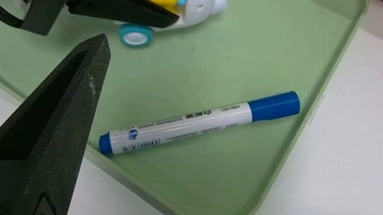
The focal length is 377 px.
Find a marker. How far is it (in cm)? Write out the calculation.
Location: (198, 121)
Edges: (98, 146), (300, 102)
Apparent size = √((300 - 98)² + (146 - 102)²) = 207 px
Physical size ≈ 14.5 cm
Depth = focal length × physical size / apparent size = 377 × 14.5 / 207 = 26.4 cm
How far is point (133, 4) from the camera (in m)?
0.245
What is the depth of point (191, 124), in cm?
26.2
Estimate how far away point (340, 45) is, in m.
0.328
